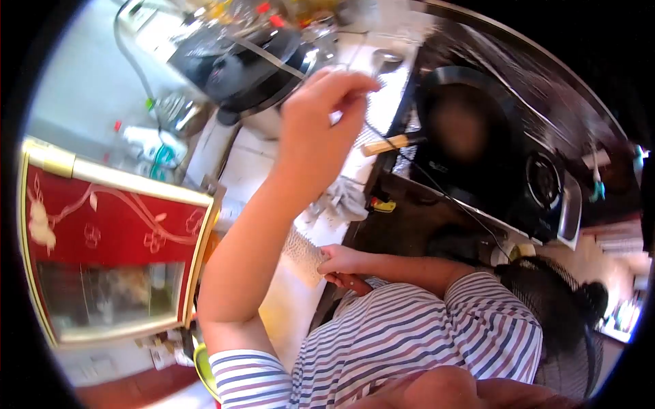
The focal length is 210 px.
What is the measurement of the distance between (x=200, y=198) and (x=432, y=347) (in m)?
0.516

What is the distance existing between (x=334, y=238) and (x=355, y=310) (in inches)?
9.31

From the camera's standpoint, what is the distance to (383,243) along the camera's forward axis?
4.387 feet

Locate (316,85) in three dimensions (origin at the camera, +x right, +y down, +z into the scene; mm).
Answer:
(-16, -86, 134)

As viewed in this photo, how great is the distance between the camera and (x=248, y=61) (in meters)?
0.352

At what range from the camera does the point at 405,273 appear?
37.1 centimetres

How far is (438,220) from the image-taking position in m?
1.202

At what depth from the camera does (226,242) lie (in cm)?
18.8

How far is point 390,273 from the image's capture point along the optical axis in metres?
0.380

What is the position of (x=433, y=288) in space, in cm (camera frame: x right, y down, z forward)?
(17.0, 15.0, 32.7)

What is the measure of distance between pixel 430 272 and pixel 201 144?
728 mm

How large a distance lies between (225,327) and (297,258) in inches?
10.19

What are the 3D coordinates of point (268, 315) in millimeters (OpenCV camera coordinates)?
(-195, 312, 508)

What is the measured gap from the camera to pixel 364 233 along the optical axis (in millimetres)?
1345

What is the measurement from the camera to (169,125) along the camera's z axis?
44.5 cm

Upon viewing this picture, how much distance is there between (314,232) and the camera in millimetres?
537
